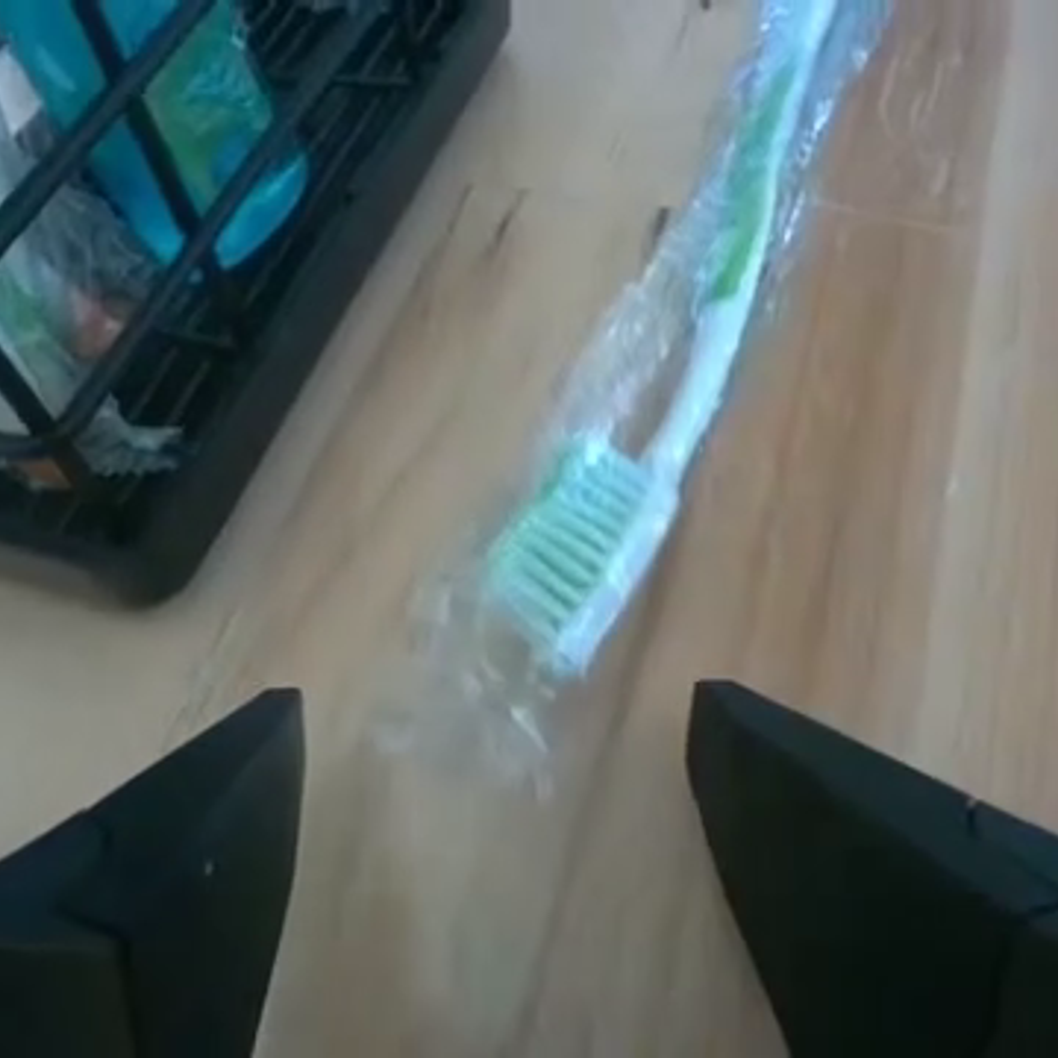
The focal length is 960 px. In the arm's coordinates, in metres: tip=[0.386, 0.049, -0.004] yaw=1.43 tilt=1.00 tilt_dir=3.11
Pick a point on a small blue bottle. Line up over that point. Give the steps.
Small blue bottle: pixel (213, 107)
Going straight down, the gripper lands at: (518, 733)
Gap right in the picture ≈ -0.035 m
Gap up in the picture ≈ 0.084 m
Picture right, in the arm's axes = (cos(yaw), sin(yaw)) = (cos(1.43), sin(1.43)) = (0.140, 0.990)
Picture up, in the arm's axes = (-sin(yaw), cos(yaw)) = (-0.990, 0.140)
Move = gap right * picture right + gap up * picture up = -0.035 * (0.140, 0.990) + 0.084 * (-0.990, 0.140) = (-0.088, -0.023) m
New position = tip + move = (0.386, 0.049) + (-0.088, -0.023) = (0.298, 0.026) m
Length of the move = sqrt((-0.088)^2 + (-0.023)^2) = 0.091 m
Lined up before the move (within 0.02 m)? 0.091 >= 0.02, so no
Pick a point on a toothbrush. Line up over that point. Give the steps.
Toothbrush: pixel (571, 559)
Going straight down, the gripper lands at: (518, 733)
Gap right in the picture ≈ 0.009 m
Gap up in the picture ≈ 0.017 m
Picture right, in the arm's axes = (cos(yaw), sin(yaw)) = (cos(1.43), sin(1.43)) = (0.140, 0.990)
Picture up, in the arm's axes = (-sin(yaw), cos(yaw)) = (-0.990, 0.140)
Move = gap right * picture right + gap up * picture up = 0.009 * (0.140, 0.990) + 0.017 * (-0.990, 0.140) = (-0.016, 0.011) m
New position = tip + move = (0.386, 0.049) + (-0.016, 0.011) = (0.370, 0.060) m
Length of the move = sqrt((-0.016)^2 + 0.011^2) = 0.019 m
Lined up before the move (within 0.02 m)? 0.019 < 0.02, so yes
